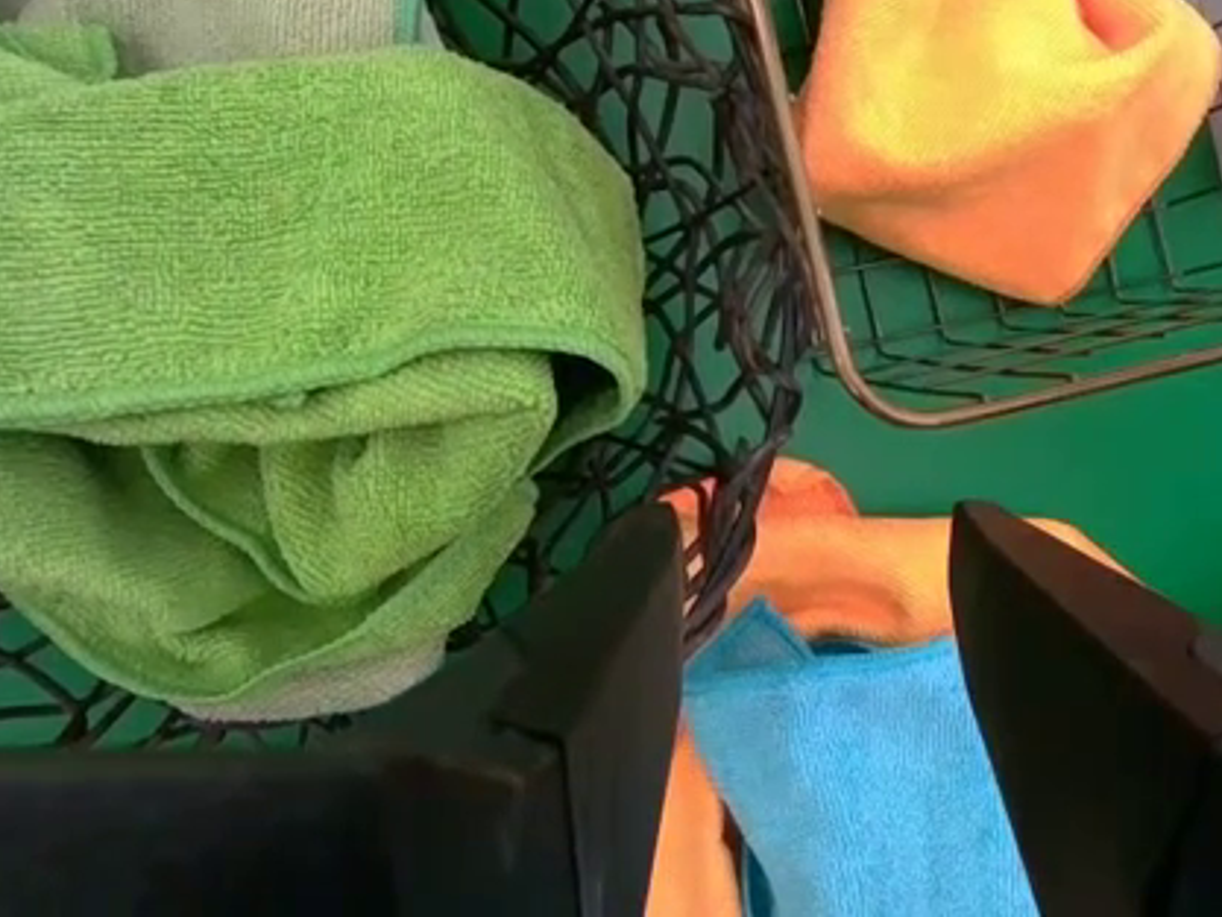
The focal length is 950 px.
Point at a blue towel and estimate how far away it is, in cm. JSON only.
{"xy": [836, 730], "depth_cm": 28.7}
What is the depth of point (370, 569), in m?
0.23
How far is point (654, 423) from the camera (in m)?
0.31
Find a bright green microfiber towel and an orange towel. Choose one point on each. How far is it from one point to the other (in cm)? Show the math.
Bright green microfiber towel: at (224, 317), depth ≈ 19.6 cm
Orange towel: at (1018, 65), depth ≈ 29.3 cm
Offset across the image ≈ 21.1 cm
Depth offset = 29.3 - 19.6 = 9.7 cm
Total distance = √(offset across the image² + depth offset²) = √(21.1² + 9.7²) = 23.2 cm
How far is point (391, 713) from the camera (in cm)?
6.2
